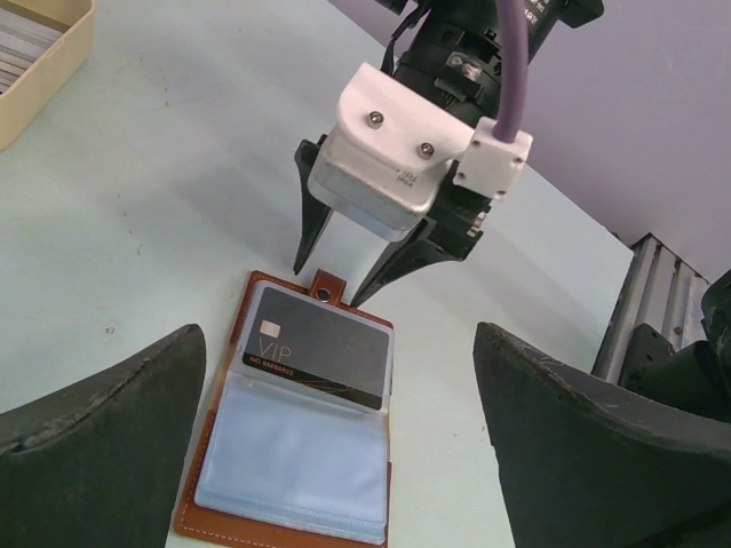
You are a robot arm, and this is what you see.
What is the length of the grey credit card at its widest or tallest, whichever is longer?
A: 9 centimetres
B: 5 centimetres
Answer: A
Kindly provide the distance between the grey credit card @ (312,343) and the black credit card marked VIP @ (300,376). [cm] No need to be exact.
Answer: 2 centimetres
